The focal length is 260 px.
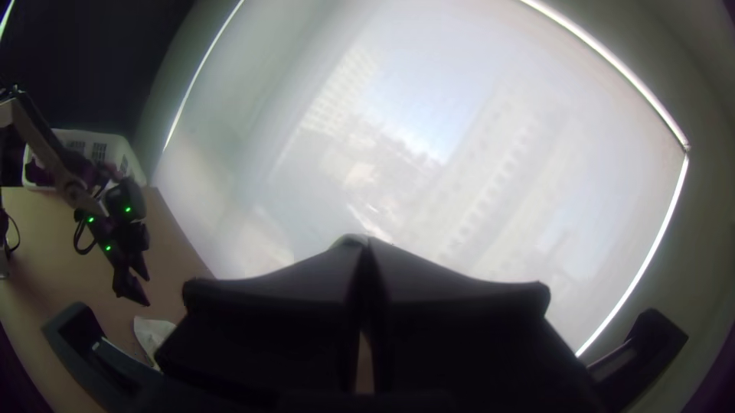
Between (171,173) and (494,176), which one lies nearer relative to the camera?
(494,176)

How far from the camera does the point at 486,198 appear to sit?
0.62 m

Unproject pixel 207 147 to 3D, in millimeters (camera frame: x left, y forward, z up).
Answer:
(662, 932, 112)

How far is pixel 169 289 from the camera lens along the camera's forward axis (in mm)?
484

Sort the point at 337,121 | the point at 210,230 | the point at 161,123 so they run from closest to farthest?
the point at 337,121 < the point at 210,230 < the point at 161,123

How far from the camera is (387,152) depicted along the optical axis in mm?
706

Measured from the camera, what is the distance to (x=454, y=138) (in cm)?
65.1

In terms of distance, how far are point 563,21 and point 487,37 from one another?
28.3 cm

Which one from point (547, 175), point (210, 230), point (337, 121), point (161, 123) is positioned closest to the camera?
point (547, 175)

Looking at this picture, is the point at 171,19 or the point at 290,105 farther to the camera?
the point at 171,19

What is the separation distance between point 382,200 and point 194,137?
873 mm

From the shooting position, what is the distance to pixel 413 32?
0.69 m

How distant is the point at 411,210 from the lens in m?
0.68

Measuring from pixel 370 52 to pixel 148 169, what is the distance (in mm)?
1380

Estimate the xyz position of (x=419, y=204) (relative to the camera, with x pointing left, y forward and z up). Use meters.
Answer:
(-0.134, 0.675, -0.076)

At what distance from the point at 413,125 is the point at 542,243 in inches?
18.65

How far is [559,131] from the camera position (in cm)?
55.6

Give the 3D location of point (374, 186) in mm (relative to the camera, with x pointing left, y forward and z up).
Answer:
(-17, 714, -30)

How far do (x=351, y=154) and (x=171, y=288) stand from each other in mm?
630

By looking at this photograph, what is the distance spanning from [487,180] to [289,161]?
1.903 ft

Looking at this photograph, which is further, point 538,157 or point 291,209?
point 291,209

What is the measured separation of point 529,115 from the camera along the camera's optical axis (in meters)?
0.59

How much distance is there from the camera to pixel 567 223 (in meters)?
0.54
